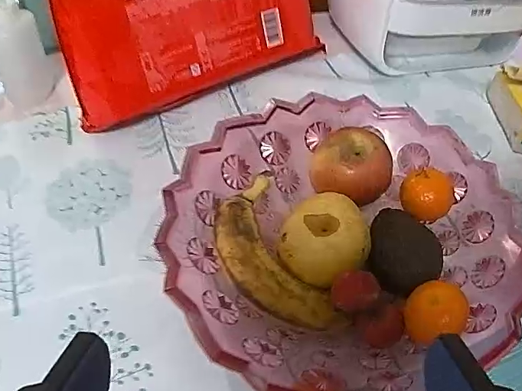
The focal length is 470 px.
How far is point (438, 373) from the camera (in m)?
0.104
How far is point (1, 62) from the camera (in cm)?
44.6
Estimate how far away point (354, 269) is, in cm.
31.1
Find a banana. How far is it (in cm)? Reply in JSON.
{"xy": [256, 271], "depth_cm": 31.5}
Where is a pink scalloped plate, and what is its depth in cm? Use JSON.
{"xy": [481, 171], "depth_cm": 36.4}
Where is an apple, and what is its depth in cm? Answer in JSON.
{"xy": [350, 165], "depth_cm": 35.4}
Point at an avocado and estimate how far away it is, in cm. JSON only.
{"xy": [405, 249], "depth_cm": 32.8}
